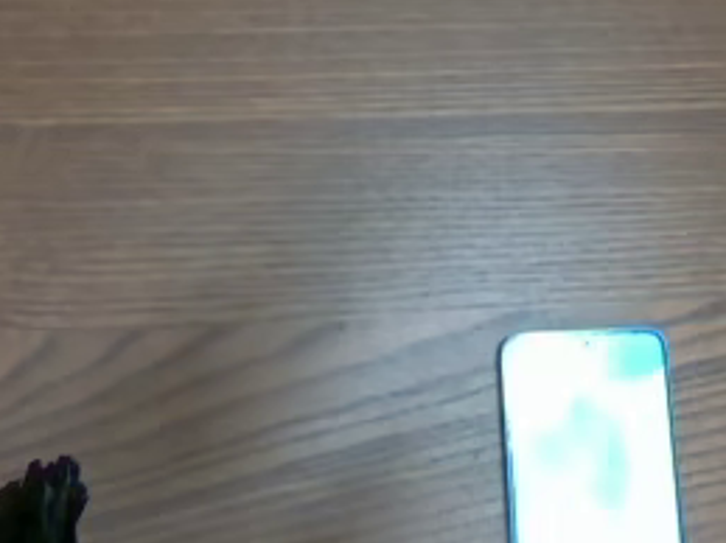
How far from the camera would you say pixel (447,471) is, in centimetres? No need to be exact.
About 39 cm.
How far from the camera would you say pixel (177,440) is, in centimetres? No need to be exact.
About 39 cm.
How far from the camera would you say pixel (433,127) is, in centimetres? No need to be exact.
About 42 cm.
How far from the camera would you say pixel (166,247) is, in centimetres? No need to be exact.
About 41 cm.
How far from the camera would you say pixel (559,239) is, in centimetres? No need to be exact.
About 41 cm.
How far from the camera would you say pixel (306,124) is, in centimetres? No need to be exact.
About 42 cm.
